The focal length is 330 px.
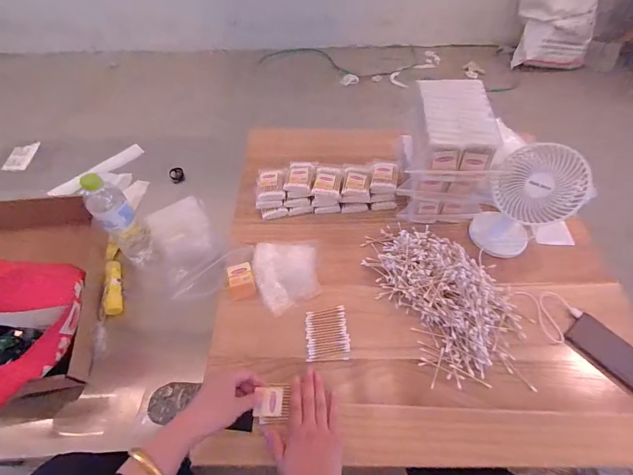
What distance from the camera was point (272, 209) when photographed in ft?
2.406

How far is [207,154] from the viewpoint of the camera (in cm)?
250.3

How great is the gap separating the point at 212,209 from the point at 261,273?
1.937 meters

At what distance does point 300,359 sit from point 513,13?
8.163 ft

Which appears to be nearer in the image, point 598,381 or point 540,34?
point 598,381

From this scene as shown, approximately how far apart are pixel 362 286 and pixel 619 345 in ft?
1.462

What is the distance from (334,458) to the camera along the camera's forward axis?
46.4 cm

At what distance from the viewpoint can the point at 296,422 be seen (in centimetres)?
50.0

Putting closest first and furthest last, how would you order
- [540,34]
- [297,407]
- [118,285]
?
[297,407], [118,285], [540,34]

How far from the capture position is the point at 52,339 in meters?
0.510

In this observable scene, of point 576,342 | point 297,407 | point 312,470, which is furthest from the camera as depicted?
point 576,342

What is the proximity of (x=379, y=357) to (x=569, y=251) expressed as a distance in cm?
45.7

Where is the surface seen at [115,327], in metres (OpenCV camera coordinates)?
(-0.402, 0.179, 0.666)

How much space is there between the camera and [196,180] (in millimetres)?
2578

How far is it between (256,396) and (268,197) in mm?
394

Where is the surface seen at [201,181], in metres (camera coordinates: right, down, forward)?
(-0.885, -0.431, 2.572)

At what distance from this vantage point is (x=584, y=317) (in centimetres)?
61.1

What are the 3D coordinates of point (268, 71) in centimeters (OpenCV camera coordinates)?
(-29.9, -104.6, 209.4)

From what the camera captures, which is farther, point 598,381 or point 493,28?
point 493,28

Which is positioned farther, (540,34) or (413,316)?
(540,34)

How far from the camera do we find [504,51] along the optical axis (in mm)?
2162

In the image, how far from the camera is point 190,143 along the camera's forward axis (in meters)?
2.435

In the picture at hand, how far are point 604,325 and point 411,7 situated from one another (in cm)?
234.8
